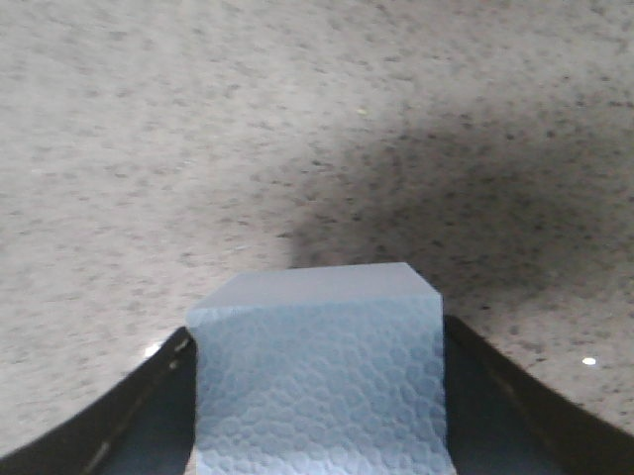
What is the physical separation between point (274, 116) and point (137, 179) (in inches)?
2.56

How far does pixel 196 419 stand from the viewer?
10.7cm

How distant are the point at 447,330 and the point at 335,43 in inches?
5.17

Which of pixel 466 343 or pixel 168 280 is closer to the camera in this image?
pixel 466 343

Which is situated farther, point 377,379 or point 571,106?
point 571,106

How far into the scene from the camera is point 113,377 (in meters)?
0.215

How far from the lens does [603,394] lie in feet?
0.624

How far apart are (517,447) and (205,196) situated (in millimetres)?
158

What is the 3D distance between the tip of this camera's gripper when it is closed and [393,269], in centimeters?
4.6

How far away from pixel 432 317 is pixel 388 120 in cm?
10.5

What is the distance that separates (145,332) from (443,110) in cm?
15.5

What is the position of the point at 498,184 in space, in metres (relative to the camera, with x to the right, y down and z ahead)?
(0.072, -0.016, 0.190)

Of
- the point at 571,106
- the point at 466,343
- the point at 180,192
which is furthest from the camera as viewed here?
the point at 180,192

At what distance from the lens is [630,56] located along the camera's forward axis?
0.182 metres

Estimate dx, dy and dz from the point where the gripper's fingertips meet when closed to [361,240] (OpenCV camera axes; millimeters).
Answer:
(16, -26, 82)

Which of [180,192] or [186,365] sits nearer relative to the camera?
[186,365]

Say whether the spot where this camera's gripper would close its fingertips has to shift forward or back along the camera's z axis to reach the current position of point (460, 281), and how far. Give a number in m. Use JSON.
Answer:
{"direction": "forward", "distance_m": 0.078}

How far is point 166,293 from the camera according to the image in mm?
210

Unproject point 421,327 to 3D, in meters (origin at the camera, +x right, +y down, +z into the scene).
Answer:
(0.024, 0.023, 0.110)

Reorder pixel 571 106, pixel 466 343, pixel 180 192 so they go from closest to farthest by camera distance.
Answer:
pixel 466 343 → pixel 571 106 → pixel 180 192

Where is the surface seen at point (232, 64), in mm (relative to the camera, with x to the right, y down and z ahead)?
(-33, -66, 200)

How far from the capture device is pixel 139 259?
0.211 m

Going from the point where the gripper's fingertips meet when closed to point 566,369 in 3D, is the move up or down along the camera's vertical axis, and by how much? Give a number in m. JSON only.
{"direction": "down", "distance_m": 0.024}

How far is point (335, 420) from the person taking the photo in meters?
0.112

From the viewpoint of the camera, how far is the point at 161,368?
93mm

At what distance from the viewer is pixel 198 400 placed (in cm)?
10.8

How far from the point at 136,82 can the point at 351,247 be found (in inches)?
4.46
